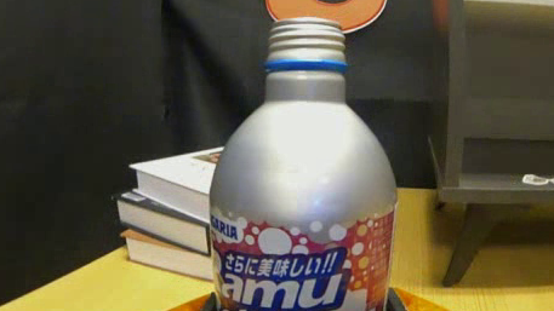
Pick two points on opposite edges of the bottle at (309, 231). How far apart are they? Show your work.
Actual size ~ 4.9 cm
Edges: (212, 231), (392, 231)
Size in the image = 392 - 212 = 180 px
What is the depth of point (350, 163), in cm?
10.0
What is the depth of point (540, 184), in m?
0.32
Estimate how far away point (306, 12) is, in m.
0.76
